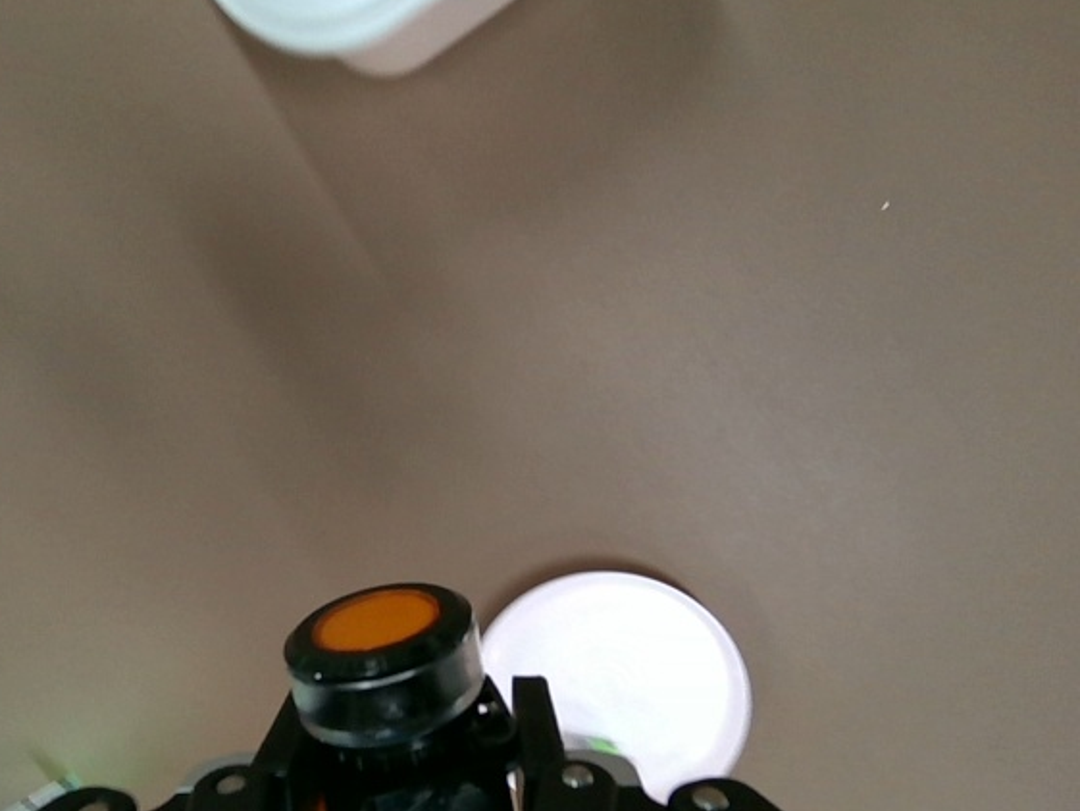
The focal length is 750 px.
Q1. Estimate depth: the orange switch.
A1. 12.2 centimeters

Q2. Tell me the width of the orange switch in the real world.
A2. 3.2 centimeters

